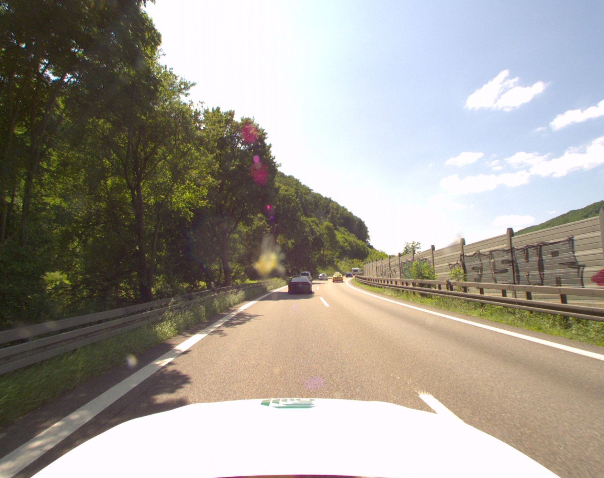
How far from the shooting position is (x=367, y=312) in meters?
13.3

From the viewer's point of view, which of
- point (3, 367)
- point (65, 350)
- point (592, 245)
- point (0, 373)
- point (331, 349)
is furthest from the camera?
point (592, 245)

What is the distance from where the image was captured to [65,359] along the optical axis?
5.05m

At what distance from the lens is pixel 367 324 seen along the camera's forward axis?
1027 cm

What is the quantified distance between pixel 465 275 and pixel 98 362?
17.3 meters

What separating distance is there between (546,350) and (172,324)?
27.8ft

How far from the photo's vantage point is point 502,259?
47.7 feet

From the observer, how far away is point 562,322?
8.90m

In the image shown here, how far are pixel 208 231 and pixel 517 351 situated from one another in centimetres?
2999

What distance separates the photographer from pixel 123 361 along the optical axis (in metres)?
5.51

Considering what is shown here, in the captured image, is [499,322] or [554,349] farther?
[499,322]

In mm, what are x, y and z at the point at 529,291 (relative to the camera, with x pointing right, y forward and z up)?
(7051, 10732, -1657)

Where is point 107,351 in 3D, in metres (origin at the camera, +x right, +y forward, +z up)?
(-3.22, 5.17, -1.82)

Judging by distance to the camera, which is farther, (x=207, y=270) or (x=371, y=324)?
(x=207, y=270)

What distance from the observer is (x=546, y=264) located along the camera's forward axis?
39.9 feet

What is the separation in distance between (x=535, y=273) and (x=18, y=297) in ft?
54.1

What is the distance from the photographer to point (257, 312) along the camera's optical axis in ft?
44.1

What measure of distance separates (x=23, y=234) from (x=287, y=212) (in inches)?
1850

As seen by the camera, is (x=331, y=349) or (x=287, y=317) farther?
(x=287, y=317)

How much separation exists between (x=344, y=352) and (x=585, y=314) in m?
6.33

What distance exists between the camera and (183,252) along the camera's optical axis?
3049cm

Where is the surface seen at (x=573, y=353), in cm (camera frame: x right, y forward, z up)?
(512, 644, -216)

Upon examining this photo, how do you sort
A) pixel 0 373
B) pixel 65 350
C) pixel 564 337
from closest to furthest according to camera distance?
pixel 0 373, pixel 65 350, pixel 564 337
